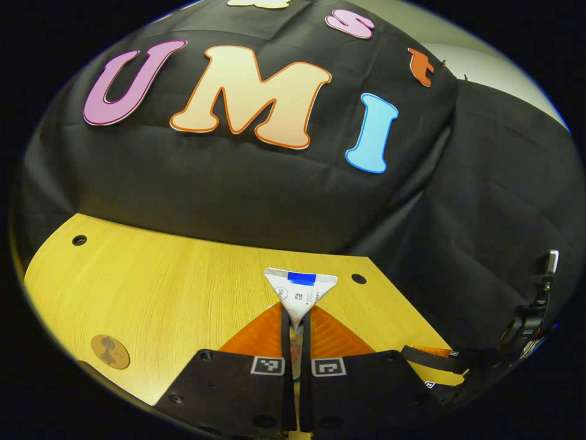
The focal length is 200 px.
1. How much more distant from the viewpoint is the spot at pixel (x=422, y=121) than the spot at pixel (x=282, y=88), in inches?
4.8 inches.
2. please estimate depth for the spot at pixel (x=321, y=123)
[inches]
17.2 inches.
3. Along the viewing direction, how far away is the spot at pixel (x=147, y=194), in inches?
16.2 inches.
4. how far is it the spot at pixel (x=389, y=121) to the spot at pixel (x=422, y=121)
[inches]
7.0 inches.
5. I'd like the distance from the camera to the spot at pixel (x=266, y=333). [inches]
3.6 inches.
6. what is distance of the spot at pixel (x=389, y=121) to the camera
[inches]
18.3 inches.
